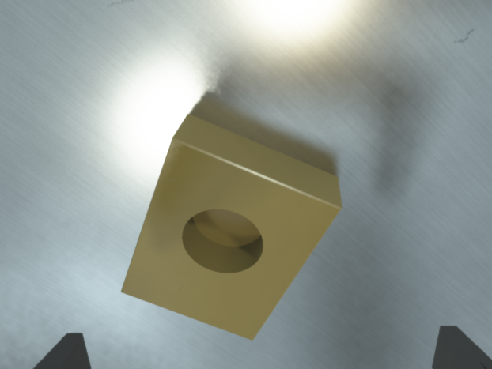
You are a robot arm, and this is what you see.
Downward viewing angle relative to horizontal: 57 degrees
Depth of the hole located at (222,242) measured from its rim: 0.6 inches
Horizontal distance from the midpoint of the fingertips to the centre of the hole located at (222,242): 0.8 inches
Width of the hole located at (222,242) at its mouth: 1.1 inches
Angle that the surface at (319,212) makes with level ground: 0 degrees
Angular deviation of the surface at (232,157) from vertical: 0 degrees
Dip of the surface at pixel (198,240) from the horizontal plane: 90 degrees
